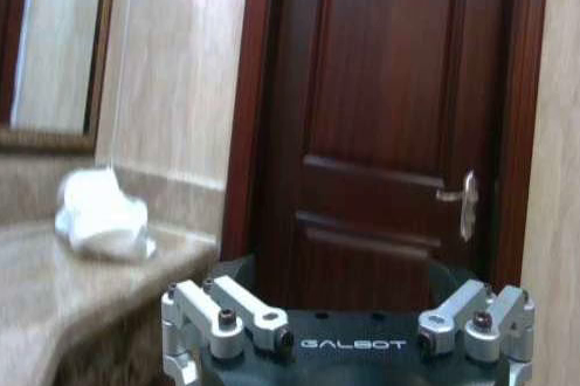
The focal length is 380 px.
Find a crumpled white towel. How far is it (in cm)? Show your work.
Position in the image: (101, 219)
Endpoints: (59, 206), (148, 218)
Apparent size = √((148 − 59)² + (218 − 206)²) = 90 px
True size ≈ 18.9 cm
Distance from the camera = focal length × true size ÷ apparent size = 380 × 18.9 ÷ 90 = 79.8 cm
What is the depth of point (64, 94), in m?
1.12
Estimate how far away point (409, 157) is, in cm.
110.8
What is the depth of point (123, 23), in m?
1.12
